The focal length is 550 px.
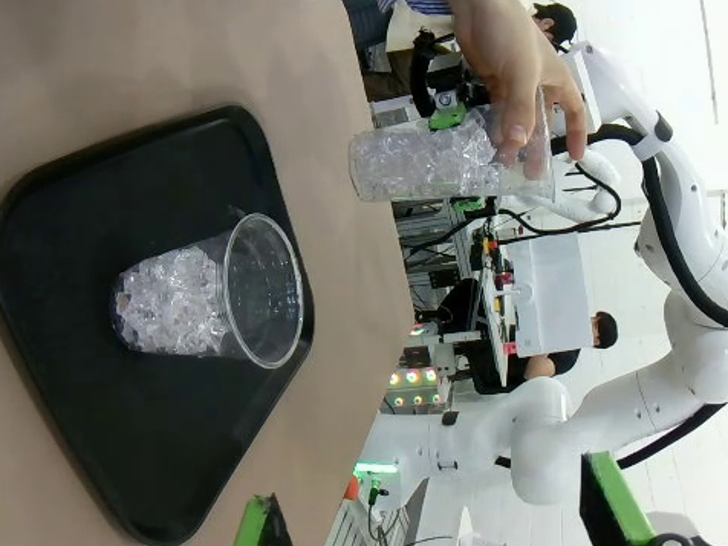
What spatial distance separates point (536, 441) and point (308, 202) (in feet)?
1.673

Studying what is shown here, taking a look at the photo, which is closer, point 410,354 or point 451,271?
point 451,271

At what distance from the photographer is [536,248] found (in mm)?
2713

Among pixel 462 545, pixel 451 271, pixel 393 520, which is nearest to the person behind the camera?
pixel 393 520

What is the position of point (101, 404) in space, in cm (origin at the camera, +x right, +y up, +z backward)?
(-17.1, -8.0, -32.3)

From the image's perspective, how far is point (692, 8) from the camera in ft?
10.141

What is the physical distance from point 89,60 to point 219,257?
181mm

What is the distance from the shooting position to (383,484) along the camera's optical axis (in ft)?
3.055

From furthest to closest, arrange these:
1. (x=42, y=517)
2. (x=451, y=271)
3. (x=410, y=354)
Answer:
(x=410, y=354) → (x=451, y=271) → (x=42, y=517)

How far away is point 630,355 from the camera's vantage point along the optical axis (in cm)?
400.7

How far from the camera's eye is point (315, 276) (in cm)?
64.7

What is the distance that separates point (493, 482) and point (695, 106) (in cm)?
305.6

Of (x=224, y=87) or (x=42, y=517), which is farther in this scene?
(x=224, y=87)

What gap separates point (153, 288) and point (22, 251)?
0.281 feet

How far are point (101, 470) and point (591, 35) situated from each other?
4.055 meters

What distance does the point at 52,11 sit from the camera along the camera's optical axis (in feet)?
0.972

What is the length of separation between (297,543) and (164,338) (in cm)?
31.2

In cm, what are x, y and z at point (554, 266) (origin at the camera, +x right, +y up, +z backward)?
(94.1, 4.3, -262.5)

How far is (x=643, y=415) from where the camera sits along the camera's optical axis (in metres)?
0.738

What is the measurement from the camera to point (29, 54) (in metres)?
0.283

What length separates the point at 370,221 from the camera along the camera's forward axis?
2.812ft

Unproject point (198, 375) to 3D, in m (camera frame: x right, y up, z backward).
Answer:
(-0.134, -0.079, -0.423)
